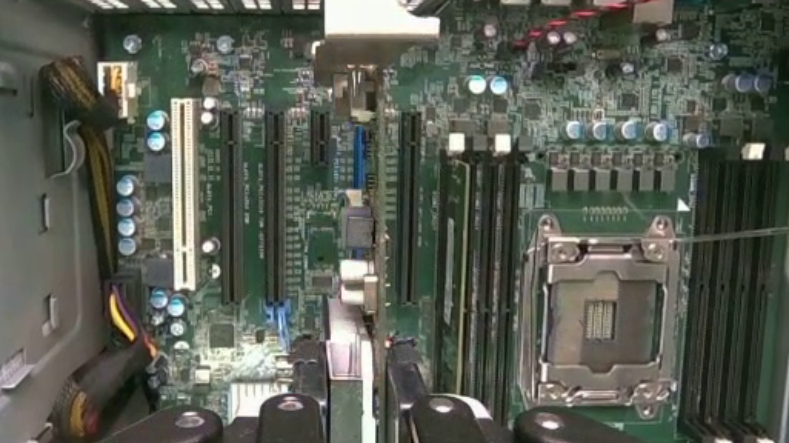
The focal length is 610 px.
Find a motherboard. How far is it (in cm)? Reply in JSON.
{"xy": [509, 191], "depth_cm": 28.1}
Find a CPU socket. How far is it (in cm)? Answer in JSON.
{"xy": [599, 294], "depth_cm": 28.8}
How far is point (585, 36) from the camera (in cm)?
27.7
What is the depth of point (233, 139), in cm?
27.1
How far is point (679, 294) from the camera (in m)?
0.292
